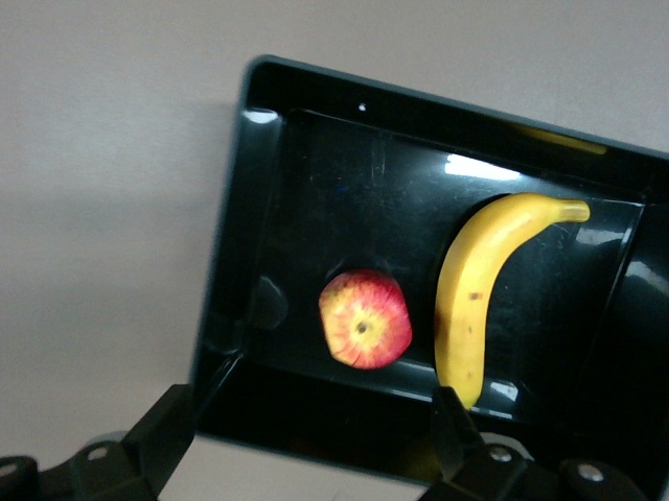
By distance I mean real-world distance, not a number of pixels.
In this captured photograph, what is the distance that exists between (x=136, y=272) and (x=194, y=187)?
92 mm

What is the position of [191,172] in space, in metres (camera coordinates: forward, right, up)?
(0.331, -0.120, 0.068)

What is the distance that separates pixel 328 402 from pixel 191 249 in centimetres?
17.2

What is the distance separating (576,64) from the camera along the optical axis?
30.8 centimetres

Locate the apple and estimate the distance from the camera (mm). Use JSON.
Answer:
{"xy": [364, 318], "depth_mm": 279}

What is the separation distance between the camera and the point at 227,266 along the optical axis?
0.903 ft

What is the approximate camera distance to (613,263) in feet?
1.094

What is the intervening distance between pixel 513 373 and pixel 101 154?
39.5 cm

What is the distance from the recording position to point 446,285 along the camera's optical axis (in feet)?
1.022

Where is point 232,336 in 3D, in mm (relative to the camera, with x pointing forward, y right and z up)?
(326, -85, -66)

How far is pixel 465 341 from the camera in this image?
30.5 cm

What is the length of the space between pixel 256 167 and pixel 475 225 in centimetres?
16.5

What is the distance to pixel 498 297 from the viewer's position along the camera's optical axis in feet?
1.120

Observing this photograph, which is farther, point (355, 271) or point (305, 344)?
point (305, 344)

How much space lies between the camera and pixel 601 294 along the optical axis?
1.110 ft

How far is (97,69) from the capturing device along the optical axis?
0.318 meters

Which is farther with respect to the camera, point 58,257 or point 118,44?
point 58,257

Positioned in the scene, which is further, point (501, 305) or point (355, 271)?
point (501, 305)
